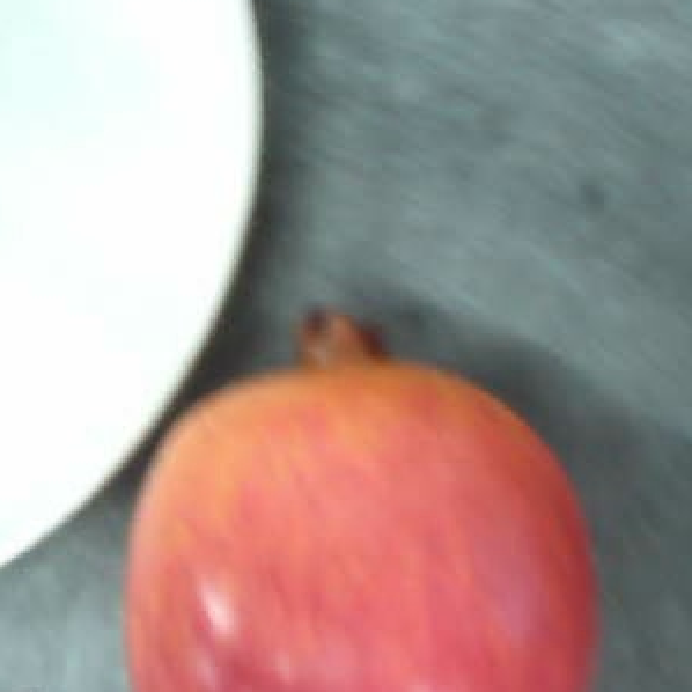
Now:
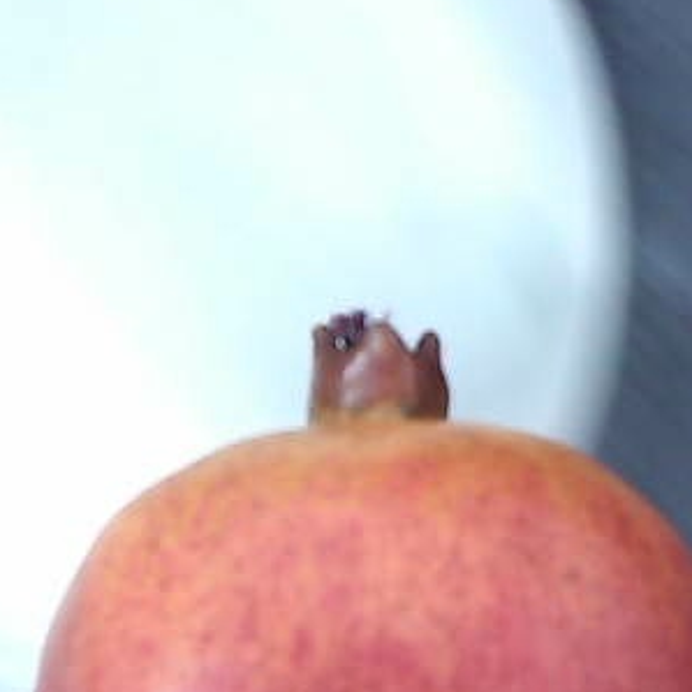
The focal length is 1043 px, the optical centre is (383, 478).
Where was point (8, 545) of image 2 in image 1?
out of view
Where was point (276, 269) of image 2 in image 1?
[6, 150]
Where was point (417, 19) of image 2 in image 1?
out of view
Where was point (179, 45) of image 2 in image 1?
out of view
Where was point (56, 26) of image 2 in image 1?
out of view
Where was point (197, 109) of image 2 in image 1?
out of view
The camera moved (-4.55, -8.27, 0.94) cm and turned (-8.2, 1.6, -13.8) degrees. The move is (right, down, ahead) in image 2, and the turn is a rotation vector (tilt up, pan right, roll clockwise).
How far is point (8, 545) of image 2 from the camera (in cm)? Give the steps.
In image 1: out of view, so can't triangulate
Depth by eye ≈ 21.4 cm
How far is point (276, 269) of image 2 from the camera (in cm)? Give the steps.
In image 1: (6, 150)
Lens distortion: small
With the camera's turn undone = (6, 150) rotated by (8.2, -1.6, 13.8) degrees = (62, -119)
Disparity in y = -119 - 269 = -388 px
Pixels from centre = -119 - 478 = -597 px
Depth = (focal length * move down - pixels from centre * move ahead) / disparity = (1043 * (-8.27) - (-597) * 0.94) / (-388) = (-8625.61 - (-561.18)) / (-388) = -8064.43 / (-388) = 20.8 cm
